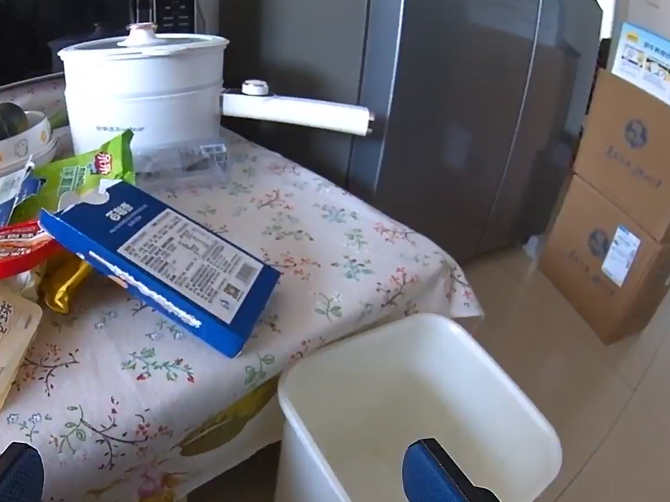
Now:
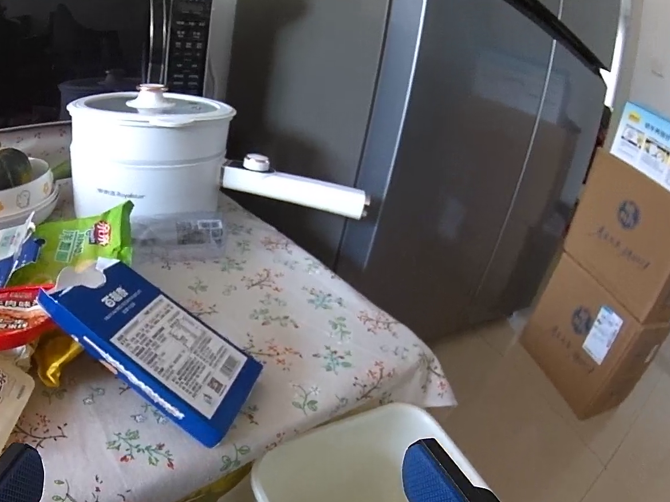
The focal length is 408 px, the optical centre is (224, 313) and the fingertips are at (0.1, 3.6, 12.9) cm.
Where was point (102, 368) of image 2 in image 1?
[112, 286]
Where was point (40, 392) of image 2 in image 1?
[49, 322]
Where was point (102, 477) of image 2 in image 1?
[118, 398]
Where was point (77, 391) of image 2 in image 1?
[87, 317]
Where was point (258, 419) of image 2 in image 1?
[280, 327]
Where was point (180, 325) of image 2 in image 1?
[190, 235]
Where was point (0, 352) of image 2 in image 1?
[5, 282]
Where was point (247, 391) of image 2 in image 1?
[266, 297]
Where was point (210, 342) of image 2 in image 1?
[223, 250]
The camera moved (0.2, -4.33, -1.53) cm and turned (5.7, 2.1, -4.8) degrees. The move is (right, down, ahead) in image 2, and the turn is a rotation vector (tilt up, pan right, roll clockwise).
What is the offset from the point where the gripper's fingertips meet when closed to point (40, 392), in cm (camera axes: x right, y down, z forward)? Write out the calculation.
In image 1: (49, 322)
Lens distortion: too large to triangulate
Depth: about 33.2 cm
Right of the camera: about -16.3 cm
Down from the camera: about 7.0 cm
From the fingertips = (right, down, depth) - fingertips = (-16.3, 7.0, 33.2) - (0.1, 3.6, 12.9) = (-16.4, 3.4, 20.3) cm
Between the fingers? no
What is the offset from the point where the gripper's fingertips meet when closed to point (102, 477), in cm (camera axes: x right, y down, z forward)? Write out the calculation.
In image 1: (118, 398)
Lens distortion: too large to triangulate
Depth: about 27.8 cm
Right of the camera: about -9.1 cm
Down from the camera: about 12.2 cm
From the fingertips = (right, down, depth) - fingertips = (-9.1, 12.2, 27.8) - (0.1, 3.6, 12.9) = (-9.2, 8.6, 14.9) cm
Between the fingers? no
